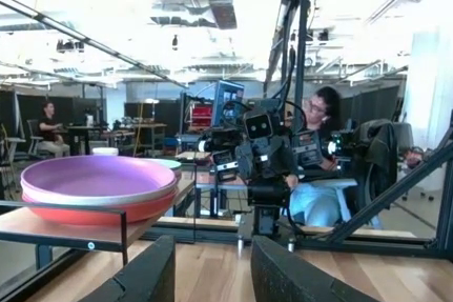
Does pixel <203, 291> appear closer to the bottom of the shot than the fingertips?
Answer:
yes
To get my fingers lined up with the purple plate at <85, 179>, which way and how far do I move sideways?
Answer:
left 0.155m
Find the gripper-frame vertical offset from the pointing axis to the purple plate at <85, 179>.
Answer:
down 0.091m
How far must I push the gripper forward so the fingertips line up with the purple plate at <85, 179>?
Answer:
0.360m
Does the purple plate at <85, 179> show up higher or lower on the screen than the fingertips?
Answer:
higher
